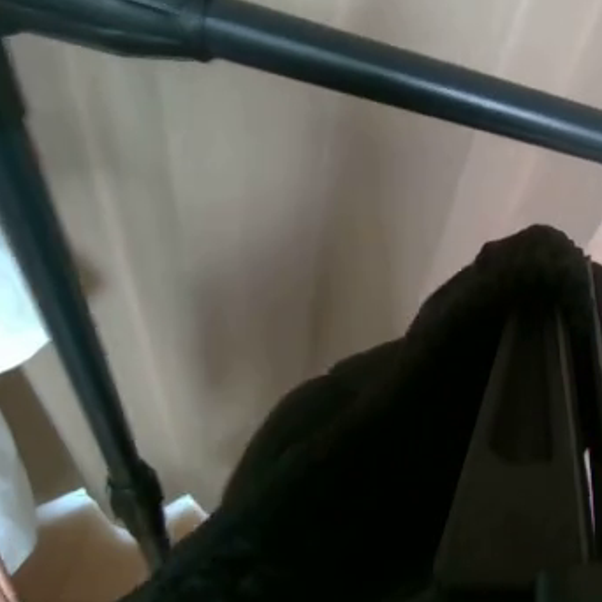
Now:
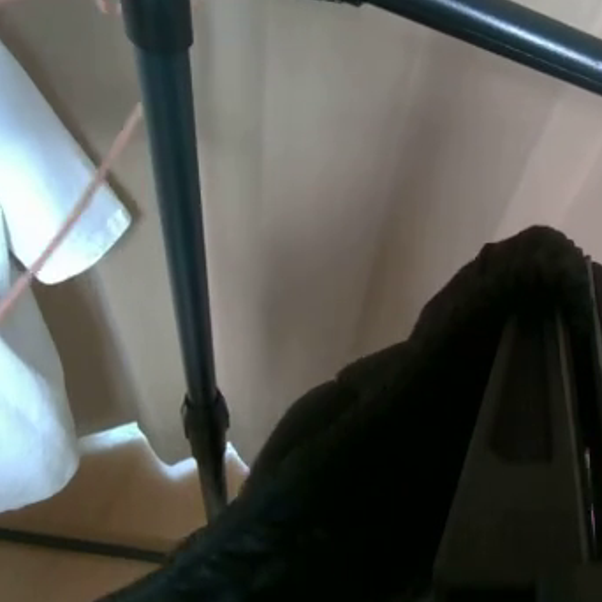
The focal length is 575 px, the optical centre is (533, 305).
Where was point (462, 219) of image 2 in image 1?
[400, 246]
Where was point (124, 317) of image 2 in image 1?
[50, 382]
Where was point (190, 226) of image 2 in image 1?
[72, 307]
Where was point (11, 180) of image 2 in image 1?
out of view
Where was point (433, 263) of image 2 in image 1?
[377, 292]
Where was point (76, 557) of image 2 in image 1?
out of view
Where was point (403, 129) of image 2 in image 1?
[326, 160]
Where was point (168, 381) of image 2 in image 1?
hidden
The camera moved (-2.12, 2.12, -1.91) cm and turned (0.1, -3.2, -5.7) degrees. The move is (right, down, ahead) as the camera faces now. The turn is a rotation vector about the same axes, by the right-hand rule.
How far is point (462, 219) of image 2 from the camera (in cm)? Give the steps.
Same point in image 1: (400, 246)
Lens distortion: small
With the camera's turn undone = (400, 246) rotated by (-0.1, 3.2, 5.7) degrees = (440, 236)
Parallax in x = 440 - 462 = -22 px
Pixels from centre = 440 - 533 = -93 px
Depth = (focal length * move right - pixels from centre * move ahead) / parallax = (575 * (-2.12) - (-93) * (-1.91)) / (-22) = (-1219 - 177.63) / (-22) = -1396.63 / (-22) = 63.5 cm
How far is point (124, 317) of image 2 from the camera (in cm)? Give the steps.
Same point in image 1: (50, 382)
Lens distortion: too large to triangulate
Depth: about 71.5 cm
